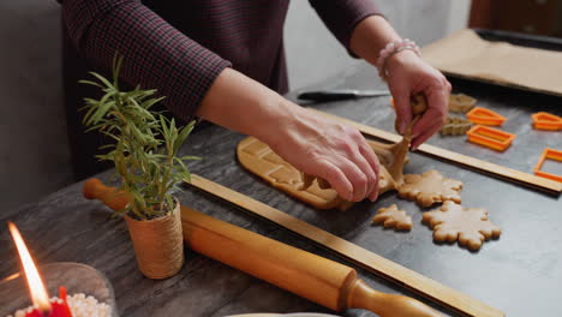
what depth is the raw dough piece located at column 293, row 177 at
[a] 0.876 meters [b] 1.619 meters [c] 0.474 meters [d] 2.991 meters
a
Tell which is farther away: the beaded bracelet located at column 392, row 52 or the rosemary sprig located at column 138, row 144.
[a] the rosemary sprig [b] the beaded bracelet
b
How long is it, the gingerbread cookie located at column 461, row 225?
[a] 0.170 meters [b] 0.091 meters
b
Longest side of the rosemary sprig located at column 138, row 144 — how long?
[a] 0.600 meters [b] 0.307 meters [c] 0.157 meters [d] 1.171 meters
c
